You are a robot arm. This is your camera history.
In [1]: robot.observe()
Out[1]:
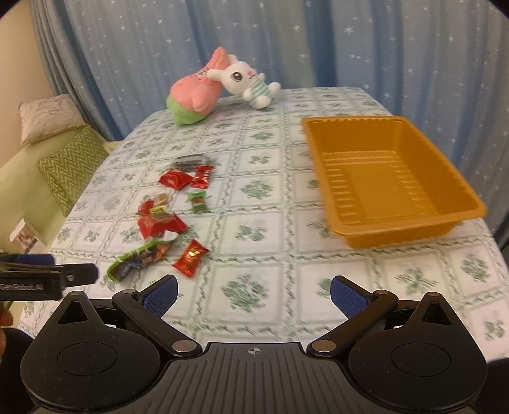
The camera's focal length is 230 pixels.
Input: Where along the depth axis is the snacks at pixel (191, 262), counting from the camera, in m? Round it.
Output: About 0.28 m.
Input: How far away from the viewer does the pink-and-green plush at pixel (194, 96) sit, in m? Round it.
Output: About 0.53 m.
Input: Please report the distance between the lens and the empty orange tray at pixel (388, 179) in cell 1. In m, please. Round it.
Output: About 0.34 m.
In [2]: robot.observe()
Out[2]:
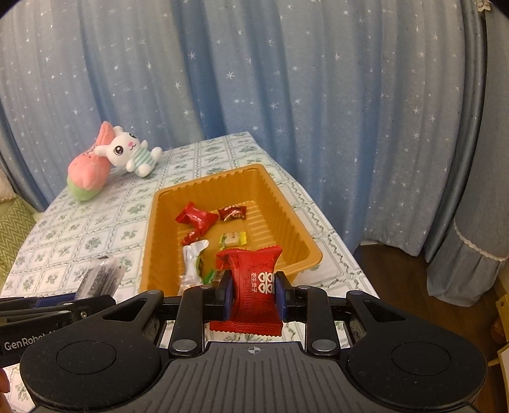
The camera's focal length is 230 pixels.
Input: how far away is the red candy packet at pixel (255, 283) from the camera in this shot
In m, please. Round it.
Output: About 0.13 m.
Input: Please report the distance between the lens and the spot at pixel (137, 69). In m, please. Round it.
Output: About 0.70 m.
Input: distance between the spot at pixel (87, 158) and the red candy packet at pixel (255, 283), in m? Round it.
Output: About 0.68 m.
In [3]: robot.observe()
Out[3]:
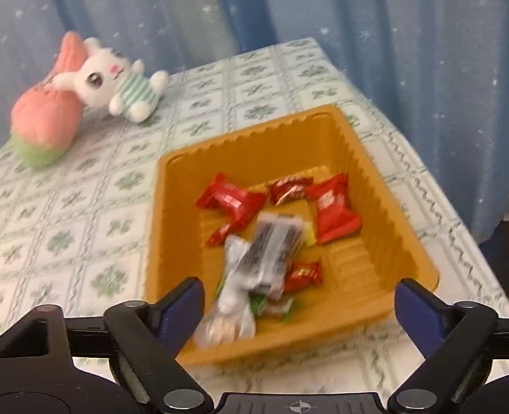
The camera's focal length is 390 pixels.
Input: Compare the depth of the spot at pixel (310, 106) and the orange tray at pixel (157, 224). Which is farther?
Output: The spot at pixel (310, 106).
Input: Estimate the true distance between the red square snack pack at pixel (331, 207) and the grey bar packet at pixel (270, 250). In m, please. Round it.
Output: About 0.08 m.
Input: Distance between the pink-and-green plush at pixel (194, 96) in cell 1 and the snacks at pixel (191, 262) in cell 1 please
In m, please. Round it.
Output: About 0.45 m.
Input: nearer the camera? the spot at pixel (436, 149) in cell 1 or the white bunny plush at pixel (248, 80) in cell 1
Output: The spot at pixel (436, 149) in cell 1.
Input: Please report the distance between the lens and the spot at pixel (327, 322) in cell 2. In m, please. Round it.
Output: About 0.07 m.
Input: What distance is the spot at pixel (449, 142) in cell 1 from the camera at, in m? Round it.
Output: About 0.65 m.
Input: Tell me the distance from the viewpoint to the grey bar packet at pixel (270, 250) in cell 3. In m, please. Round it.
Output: About 0.34 m.
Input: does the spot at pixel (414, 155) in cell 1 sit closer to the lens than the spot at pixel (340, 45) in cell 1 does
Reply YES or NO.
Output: YES.
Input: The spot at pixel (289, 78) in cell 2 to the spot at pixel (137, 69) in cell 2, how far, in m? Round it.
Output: About 0.58 m.
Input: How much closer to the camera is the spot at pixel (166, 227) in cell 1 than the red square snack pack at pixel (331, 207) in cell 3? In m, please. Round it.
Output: 0.05 m.
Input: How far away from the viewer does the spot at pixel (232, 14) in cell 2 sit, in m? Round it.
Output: About 0.57 m.
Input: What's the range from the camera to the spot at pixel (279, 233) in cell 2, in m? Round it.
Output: About 0.35 m.
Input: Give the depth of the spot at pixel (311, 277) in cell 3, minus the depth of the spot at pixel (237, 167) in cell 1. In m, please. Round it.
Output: -0.09 m.
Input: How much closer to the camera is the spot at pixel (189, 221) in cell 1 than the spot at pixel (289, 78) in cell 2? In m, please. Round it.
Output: 0.39 m.
